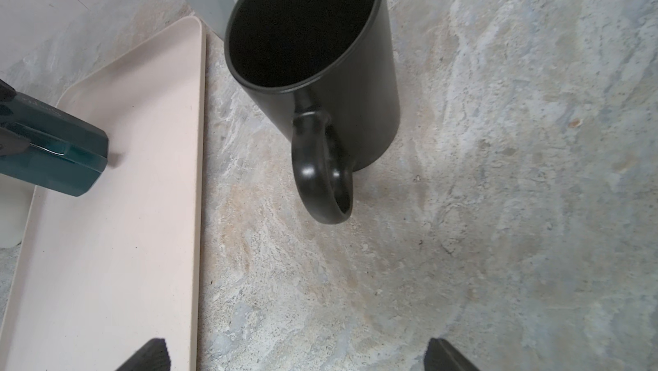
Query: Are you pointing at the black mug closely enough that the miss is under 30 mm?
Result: No
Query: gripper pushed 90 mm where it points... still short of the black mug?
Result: No
